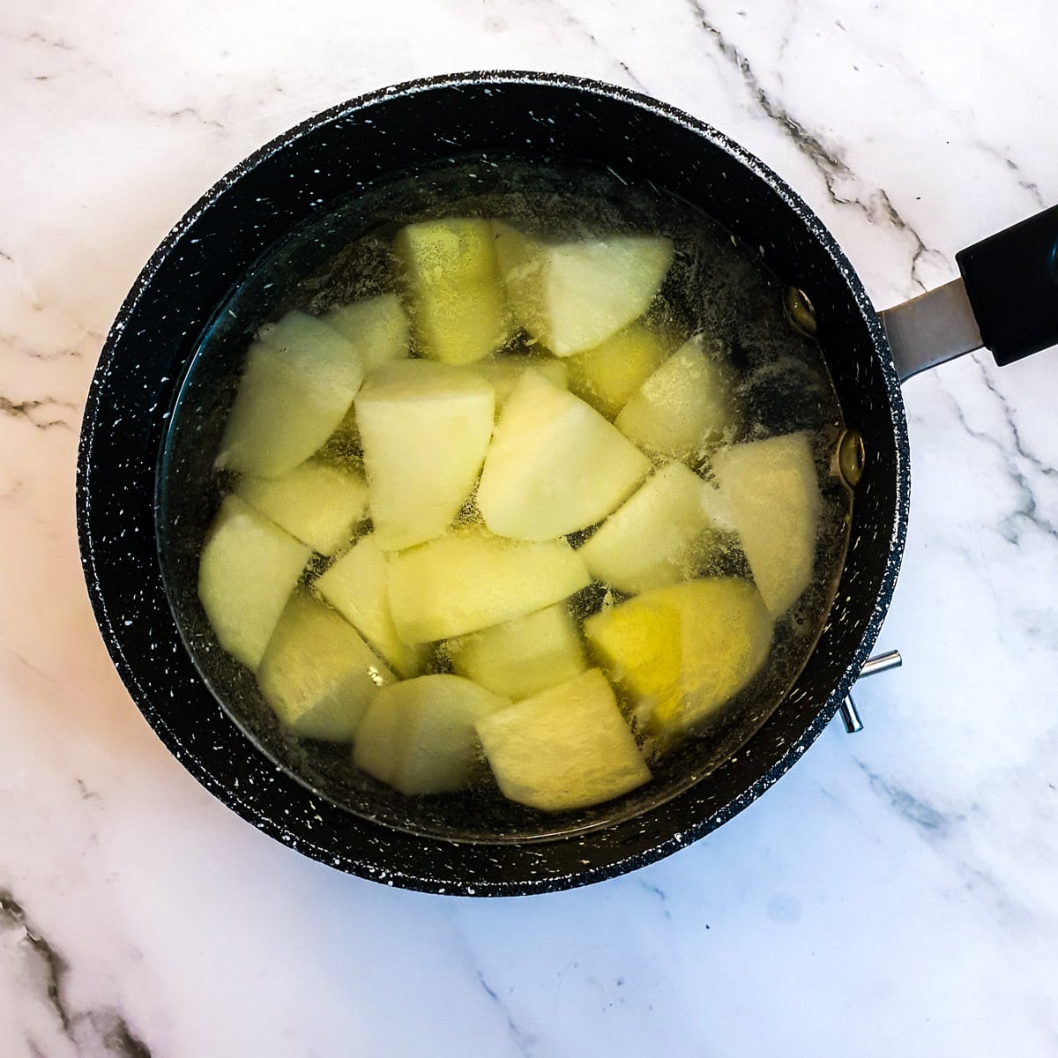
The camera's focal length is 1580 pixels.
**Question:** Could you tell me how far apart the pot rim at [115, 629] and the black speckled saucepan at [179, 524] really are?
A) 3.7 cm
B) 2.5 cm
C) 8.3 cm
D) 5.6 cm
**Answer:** A) 3.7 cm

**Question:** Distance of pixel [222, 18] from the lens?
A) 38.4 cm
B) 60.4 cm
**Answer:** A) 38.4 cm

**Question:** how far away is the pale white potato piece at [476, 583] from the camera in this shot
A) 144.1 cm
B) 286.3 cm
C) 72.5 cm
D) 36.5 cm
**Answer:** D) 36.5 cm

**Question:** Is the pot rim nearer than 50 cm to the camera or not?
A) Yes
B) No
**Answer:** A) Yes

